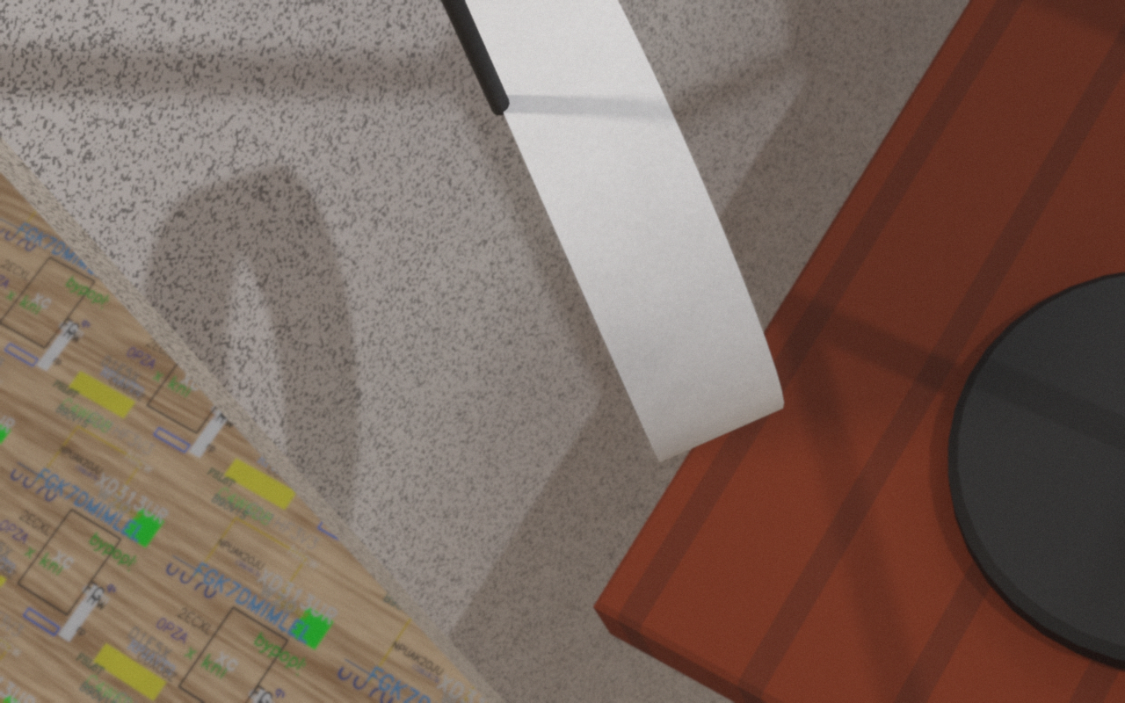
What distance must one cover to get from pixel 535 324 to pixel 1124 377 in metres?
0.23

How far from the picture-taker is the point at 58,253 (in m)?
1.82

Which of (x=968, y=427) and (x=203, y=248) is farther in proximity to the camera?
(x=968, y=427)

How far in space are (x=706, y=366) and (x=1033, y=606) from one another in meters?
0.24

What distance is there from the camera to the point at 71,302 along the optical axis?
70.33 inches

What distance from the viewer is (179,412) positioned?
1.70 m

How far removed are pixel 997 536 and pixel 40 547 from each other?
1.30m

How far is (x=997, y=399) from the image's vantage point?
53.9cm

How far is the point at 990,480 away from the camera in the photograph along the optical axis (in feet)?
1.73

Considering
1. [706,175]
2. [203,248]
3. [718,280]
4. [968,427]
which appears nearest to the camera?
[718,280]

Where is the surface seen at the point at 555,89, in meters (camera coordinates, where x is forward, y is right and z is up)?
(0.293, -0.001, 0.041)

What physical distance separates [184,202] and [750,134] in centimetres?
34.9

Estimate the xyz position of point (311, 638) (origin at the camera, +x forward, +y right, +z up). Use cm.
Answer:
(157.1, -21.2, -24.3)

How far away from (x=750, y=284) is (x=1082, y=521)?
34.4 centimetres

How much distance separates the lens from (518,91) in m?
0.29

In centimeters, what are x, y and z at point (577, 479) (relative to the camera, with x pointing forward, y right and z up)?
(76.9, 0.6, -5.3)

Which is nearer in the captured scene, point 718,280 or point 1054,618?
point 718,280

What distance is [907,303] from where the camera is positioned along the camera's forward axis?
0.57 meters

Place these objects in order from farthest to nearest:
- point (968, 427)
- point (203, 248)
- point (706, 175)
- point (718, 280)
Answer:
point (706, 175) > point (968, 427) > point (203, 248) > point (718, 280)

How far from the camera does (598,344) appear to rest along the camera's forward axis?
0.73m

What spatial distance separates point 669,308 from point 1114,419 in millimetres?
274

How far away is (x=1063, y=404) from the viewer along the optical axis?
21.01 inches

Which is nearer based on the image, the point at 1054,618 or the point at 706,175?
the point at 1054,618
